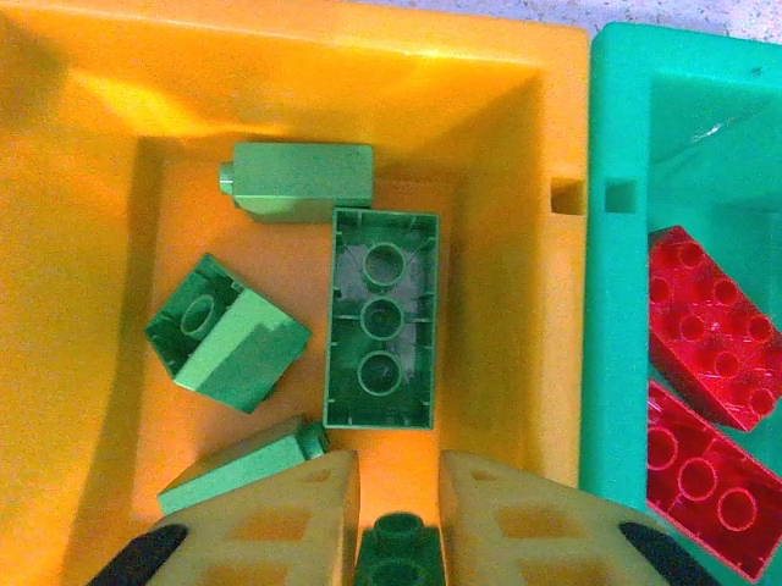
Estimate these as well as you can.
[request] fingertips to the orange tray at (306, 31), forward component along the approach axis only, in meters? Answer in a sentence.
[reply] Along the tool axis, the orange tray at (306, 31) sits beyond the tool tip by 0.034 meters.
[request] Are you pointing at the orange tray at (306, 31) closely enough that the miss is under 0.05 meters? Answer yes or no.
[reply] no
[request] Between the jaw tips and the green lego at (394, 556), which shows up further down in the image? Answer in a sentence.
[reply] In the image, the green lego at (394, 556) appears further down.
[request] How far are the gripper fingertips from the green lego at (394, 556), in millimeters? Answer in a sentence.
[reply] The green lego at (394, 556) is located 16 millimeters from the end effector's fingertips.
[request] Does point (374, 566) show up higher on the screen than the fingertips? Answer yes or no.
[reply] No.
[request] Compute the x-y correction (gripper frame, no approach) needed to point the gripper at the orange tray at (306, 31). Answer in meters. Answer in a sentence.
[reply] Move the gripper 0.018 meters to the left and 0.078 meters up.
